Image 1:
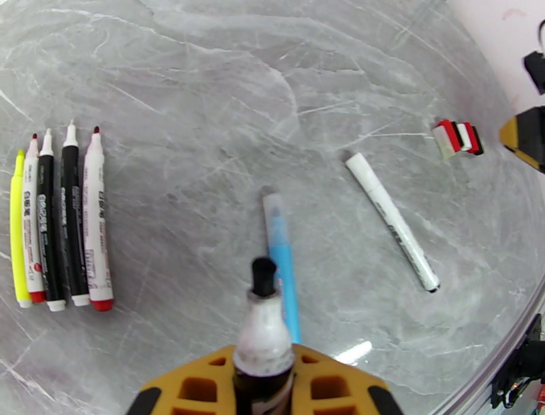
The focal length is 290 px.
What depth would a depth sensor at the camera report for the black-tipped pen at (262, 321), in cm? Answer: 5.7
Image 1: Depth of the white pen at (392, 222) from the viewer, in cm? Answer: 21.8
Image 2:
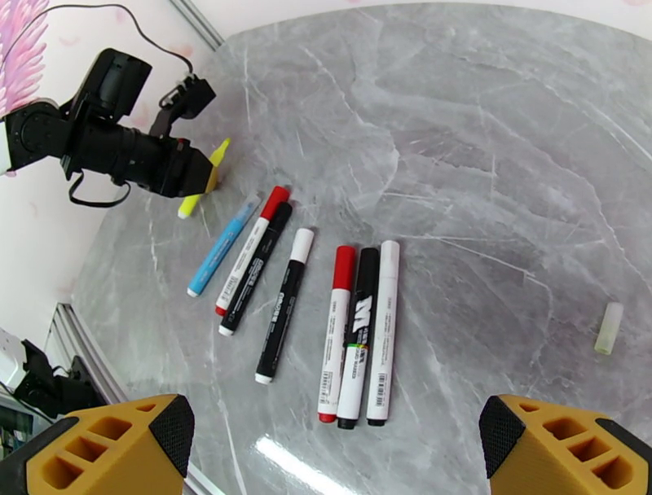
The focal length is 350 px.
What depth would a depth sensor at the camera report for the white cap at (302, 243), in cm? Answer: 31.6
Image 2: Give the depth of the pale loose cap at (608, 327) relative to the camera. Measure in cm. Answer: 18.0
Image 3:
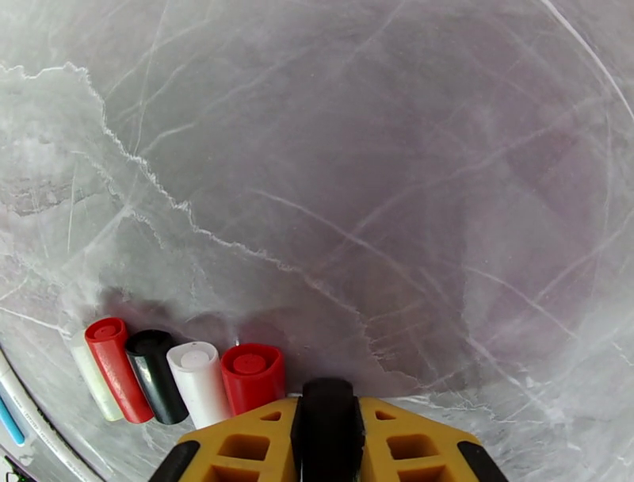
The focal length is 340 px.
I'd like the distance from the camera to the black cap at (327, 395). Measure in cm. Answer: 8.2
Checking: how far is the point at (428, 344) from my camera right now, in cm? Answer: 9.1
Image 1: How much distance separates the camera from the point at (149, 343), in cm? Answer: 16.8
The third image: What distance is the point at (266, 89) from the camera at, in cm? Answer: 7.4
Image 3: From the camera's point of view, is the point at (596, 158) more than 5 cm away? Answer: yes
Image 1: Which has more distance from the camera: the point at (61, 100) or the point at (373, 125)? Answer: point at (373, 125)
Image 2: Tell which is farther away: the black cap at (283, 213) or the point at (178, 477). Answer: black cap at (283, 213)
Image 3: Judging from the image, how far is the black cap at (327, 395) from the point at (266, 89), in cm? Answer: 7.9
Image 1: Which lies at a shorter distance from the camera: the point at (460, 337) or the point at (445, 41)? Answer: point at (460, 337)
